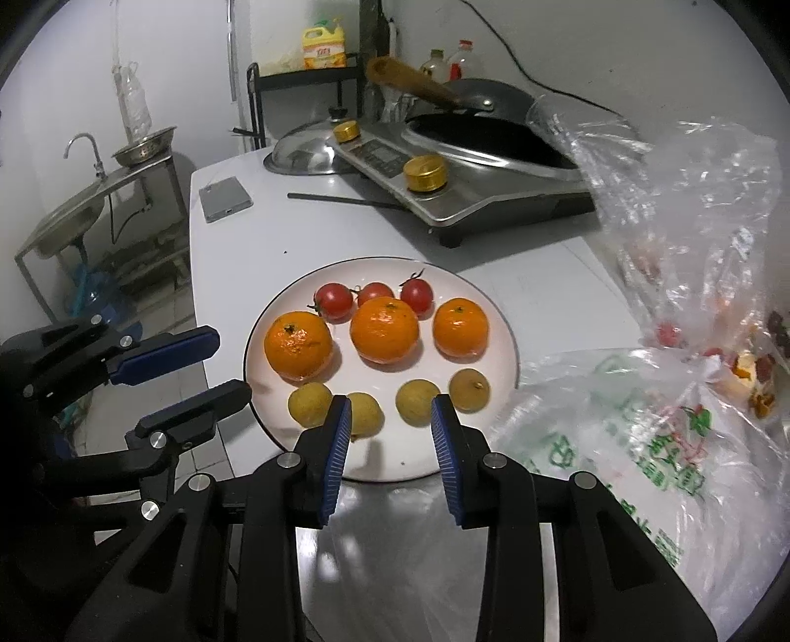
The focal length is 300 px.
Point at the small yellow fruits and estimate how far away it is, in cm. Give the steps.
Location: (415, 401)
Edge pixels: (407, 423), (423, 379)
Size in pixels = √((423 - 407)² + (423 - 379)²) = 47 px
Physical size ≈ 2.8 cm
Distance = focal length × physical size / size in pixels = 300 × 2.8 / 47 = 17.9 cm
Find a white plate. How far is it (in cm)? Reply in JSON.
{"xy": [504, 336], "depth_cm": 19.8}
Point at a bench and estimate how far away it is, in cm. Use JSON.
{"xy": [236, 247], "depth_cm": 32.1}
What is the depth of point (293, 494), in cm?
6.7
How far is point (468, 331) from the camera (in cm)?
19.2
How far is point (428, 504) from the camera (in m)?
0.147
